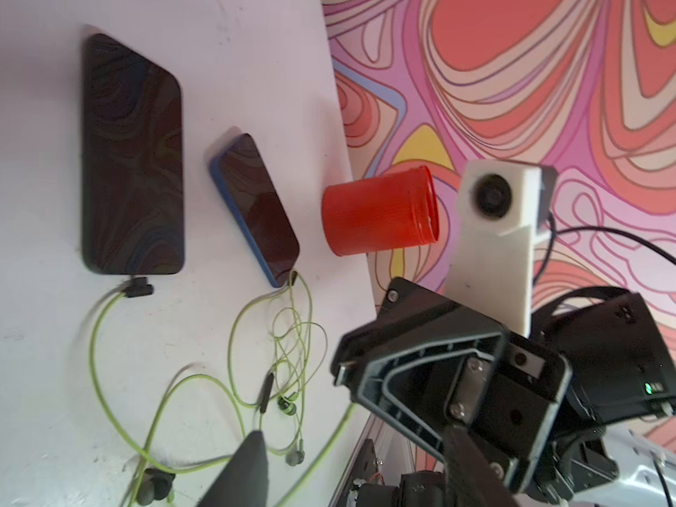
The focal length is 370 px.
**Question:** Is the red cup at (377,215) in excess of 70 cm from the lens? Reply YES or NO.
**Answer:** NO

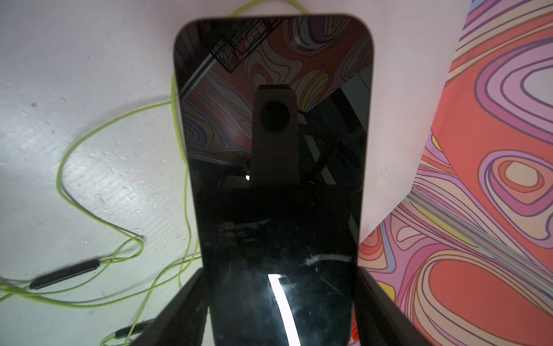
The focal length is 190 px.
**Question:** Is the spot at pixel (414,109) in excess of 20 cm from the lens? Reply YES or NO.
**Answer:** YES

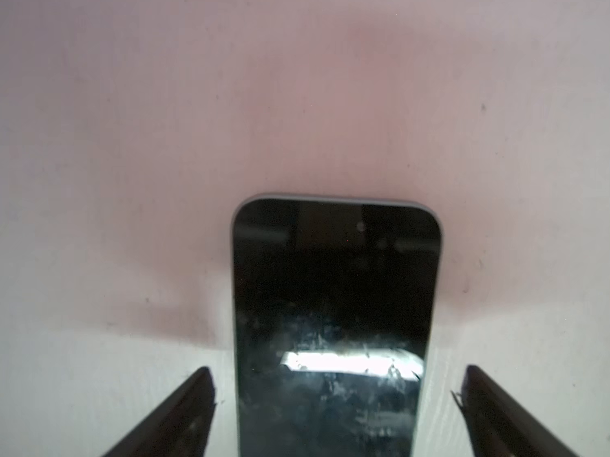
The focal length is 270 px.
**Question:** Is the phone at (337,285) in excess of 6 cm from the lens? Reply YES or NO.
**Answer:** YES

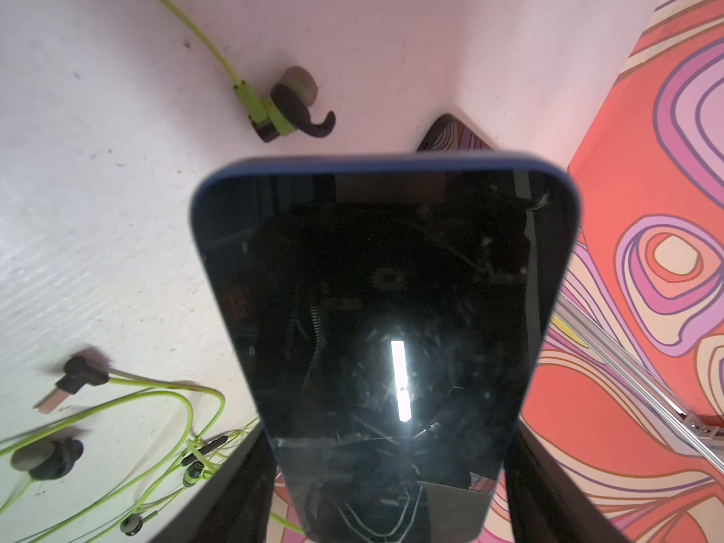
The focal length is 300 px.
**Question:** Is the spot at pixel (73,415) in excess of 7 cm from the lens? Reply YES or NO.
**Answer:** YES

